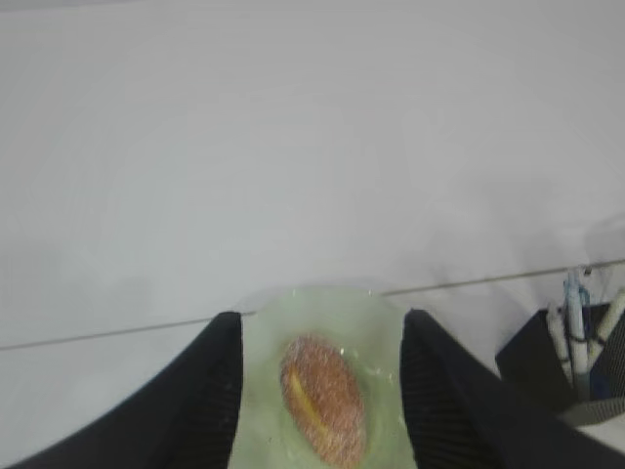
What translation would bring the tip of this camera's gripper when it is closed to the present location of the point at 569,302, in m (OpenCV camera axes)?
(0.189, 0.030, 0.241)

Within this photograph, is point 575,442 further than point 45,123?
No

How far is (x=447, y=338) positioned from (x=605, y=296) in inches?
18.68

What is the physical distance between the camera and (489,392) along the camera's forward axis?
82 mm

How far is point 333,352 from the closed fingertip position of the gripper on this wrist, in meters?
0.290

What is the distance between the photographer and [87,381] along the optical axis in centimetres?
44.2

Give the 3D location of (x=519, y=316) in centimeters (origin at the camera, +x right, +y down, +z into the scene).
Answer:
(20.4, 9.6, 47.8)

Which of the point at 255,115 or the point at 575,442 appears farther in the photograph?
the point at 255,115

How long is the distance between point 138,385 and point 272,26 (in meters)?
0.566

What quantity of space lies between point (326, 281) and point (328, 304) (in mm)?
63

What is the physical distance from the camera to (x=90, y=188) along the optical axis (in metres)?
0.572

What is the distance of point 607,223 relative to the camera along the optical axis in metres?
0.544

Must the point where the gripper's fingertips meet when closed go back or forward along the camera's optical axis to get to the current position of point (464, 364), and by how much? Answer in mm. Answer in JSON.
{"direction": "back", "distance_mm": 29}

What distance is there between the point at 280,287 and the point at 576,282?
268 mm

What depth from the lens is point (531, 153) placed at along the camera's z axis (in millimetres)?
605

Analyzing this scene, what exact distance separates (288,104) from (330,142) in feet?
0.299

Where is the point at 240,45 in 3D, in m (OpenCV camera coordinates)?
(-0.110, -0.264, 0.734)

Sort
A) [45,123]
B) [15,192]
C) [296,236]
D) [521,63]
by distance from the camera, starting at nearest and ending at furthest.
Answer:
[296,236], [15,192], [45,123], [521,63]

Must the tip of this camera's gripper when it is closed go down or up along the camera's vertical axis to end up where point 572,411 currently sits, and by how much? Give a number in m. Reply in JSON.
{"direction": "down", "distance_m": 0.108}

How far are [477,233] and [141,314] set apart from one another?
1.202 feet

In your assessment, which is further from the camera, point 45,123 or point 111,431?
point 45,123

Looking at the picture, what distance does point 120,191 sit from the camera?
569 millimetres

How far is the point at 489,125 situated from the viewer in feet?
2.082

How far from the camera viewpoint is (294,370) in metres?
0.390

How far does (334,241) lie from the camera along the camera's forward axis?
0.529 metres

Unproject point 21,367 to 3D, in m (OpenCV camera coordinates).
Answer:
(-0.270, 0.138, 0.449)

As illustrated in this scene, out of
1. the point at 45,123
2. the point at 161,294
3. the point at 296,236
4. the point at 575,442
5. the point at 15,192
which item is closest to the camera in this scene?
the point at 575,442
